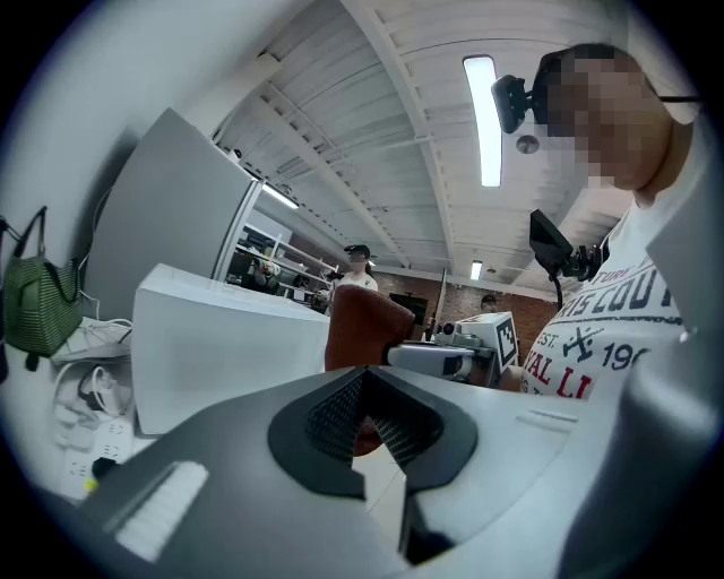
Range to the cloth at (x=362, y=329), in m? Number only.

0.15

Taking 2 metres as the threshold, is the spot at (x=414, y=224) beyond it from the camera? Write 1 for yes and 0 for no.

1

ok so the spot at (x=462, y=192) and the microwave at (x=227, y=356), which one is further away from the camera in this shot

spot at (x=462, y=192)

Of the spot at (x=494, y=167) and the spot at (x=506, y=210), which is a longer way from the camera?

spot at (x=506, y=210)

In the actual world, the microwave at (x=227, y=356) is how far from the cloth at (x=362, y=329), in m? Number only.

0.25

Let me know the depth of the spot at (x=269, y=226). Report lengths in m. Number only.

3.96

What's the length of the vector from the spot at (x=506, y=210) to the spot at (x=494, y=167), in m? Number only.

1.28

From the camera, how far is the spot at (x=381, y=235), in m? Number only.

3.85

